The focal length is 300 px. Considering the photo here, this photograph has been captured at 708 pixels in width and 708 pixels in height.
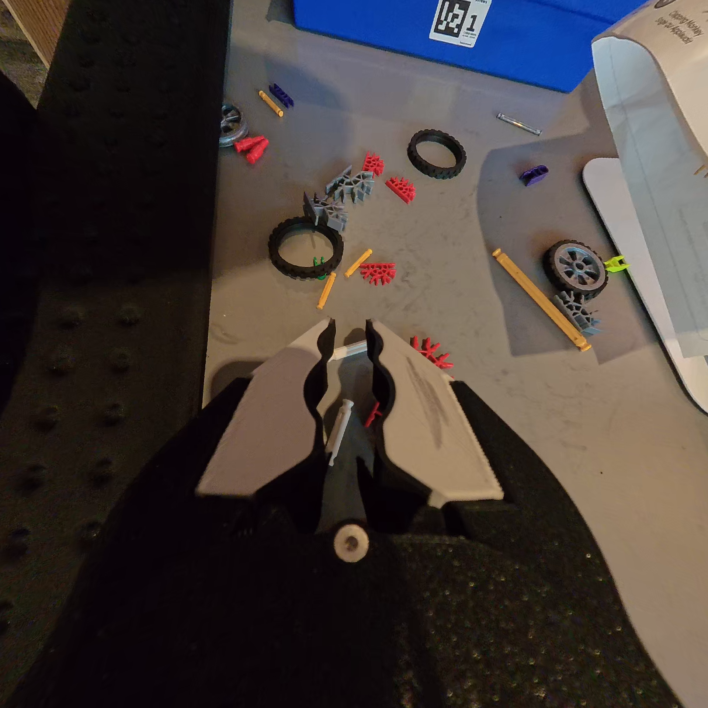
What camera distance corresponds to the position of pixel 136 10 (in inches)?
7.86

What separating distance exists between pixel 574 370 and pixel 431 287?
0.340ft

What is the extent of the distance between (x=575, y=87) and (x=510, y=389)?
1.033 ft

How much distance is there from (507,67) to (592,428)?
319mm

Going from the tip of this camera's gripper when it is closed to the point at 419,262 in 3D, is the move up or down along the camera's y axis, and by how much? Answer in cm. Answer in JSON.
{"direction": "up", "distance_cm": 4.6}

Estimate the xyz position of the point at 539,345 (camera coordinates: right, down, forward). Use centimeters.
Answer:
(11.8, -0.5, 18.9)

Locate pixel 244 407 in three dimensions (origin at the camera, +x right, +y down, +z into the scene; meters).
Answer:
(-0.031, 0.015, 0.084)

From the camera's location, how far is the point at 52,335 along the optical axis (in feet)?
0.422

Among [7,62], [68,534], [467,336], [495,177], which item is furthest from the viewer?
[7,62]

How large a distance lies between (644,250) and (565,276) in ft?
0.282

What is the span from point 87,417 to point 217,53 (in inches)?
9.94

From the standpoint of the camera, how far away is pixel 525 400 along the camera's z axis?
17.5cm

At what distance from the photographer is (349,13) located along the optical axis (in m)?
0.243

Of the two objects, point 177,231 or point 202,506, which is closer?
point 202,506

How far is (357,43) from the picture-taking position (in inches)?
10.40

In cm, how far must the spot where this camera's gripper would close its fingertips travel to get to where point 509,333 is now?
10.5

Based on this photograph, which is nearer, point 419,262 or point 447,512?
point 447,512

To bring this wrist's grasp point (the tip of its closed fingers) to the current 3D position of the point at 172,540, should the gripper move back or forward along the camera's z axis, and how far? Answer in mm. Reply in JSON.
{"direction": "back", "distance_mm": 97}

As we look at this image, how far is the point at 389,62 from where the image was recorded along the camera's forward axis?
26.3cm

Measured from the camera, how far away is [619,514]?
161mm

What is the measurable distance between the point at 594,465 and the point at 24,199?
0.331 metres

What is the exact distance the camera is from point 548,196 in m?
0.236

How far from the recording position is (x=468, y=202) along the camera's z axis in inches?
8.73

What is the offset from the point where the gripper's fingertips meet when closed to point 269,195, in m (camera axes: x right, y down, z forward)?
(-0.057, -0.090, 0.044)

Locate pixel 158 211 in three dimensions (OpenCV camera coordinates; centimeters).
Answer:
(-10.2, -7.4, 15.5)

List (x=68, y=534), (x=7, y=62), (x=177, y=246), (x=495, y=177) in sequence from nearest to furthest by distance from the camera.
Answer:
(x=68, y=534) → (x=177, y=246) → (x=495, y=177) → (x=7, y=62)
